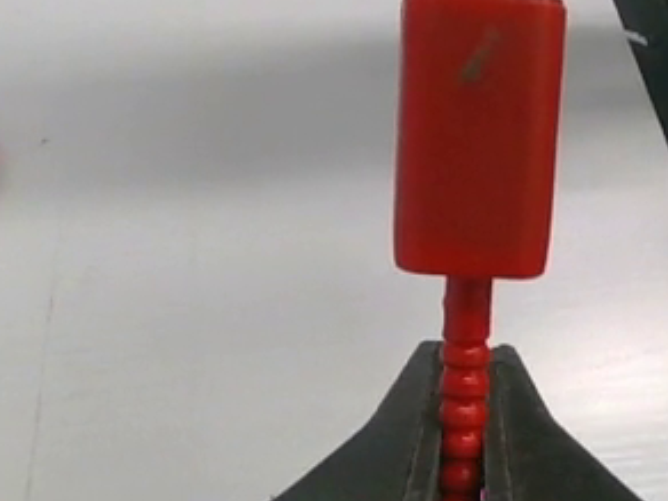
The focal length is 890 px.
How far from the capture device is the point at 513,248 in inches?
3.71

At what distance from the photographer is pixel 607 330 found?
306 millimetres

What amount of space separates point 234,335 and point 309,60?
136mm

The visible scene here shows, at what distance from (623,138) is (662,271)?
6.7 centimetres

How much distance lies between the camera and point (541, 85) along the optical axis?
9.2cm

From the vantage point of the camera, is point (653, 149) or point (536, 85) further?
point (653, 149)

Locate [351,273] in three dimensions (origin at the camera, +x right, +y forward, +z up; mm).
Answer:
(7, 324, -8)

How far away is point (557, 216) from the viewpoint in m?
0.336

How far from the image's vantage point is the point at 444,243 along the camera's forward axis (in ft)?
0.310

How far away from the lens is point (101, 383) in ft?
0.996

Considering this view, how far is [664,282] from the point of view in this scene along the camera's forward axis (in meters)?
0.317

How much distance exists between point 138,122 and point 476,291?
29.1 centimetres

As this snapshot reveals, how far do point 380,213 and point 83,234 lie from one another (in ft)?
0.351

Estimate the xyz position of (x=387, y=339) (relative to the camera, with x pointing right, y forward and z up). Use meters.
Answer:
(0.019, 0.308, -0.031)

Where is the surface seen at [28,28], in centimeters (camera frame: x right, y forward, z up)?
(-12.7, 40.3, 9.4)

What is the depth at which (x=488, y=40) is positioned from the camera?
0.091 m

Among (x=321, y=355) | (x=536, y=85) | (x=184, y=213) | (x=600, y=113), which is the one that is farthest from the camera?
(x=600, y=113)

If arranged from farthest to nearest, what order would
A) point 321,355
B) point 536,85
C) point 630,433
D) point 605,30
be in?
point 605,30 > point 321,355 > point 630,433 > point 536,85

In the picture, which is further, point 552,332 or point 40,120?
point 40,120

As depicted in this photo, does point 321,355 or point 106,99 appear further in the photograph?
point 106,99

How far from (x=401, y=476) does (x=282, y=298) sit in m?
0.231

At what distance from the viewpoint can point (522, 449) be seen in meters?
0.096

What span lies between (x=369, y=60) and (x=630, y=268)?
0.477ft
